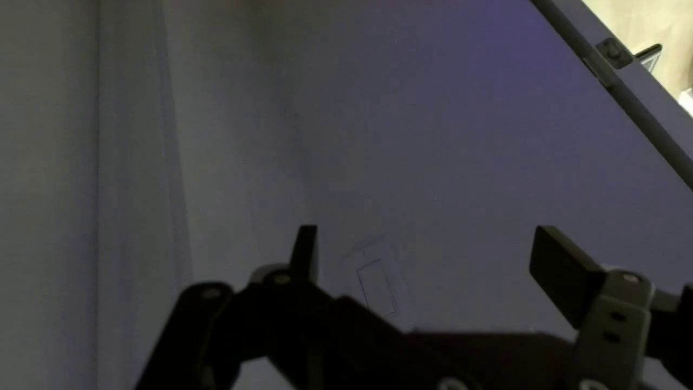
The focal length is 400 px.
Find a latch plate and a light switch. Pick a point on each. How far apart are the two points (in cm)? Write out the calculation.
Latch plate: pixel (614, 53), depth ≈ 60.2 cm
Light switch: pixel (377, 287), depth ≈ 47.5 cm
Offset across the image ≈ 49.2 cm
Depth offset = 60.2 − 47.5 = 12.7 cm
Distance = √(offset across the image² + depth offset²) = √(49.2² + 12.7²) = 50.8 cm
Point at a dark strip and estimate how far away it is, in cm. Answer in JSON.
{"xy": [649, 124], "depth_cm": 56.4}
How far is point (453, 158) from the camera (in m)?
0.468
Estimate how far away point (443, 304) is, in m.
0.431
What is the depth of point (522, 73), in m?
0.453
